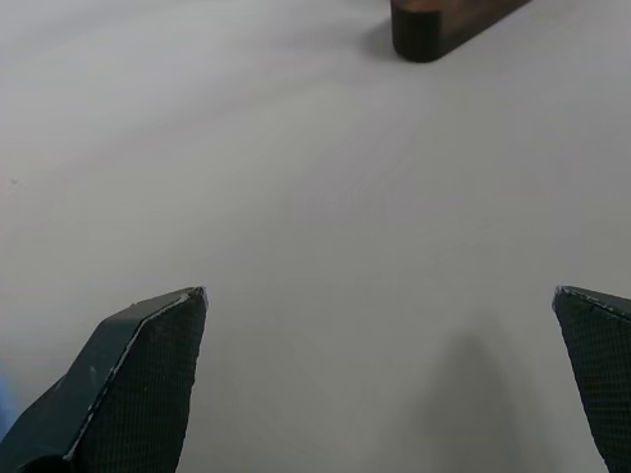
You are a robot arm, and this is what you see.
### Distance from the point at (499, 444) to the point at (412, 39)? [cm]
My estimate is 13.6 centimetres.

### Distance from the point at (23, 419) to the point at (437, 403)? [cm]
My estimate is 7.8 centimetres.

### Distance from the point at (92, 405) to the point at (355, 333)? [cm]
My estimate is 6.8 centimetres.

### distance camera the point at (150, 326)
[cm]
7.7 centimetres, roughly.

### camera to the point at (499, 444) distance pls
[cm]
Estimated at 9.9 centimetres.

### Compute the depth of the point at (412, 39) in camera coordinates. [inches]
The depth is 7.0 inches.

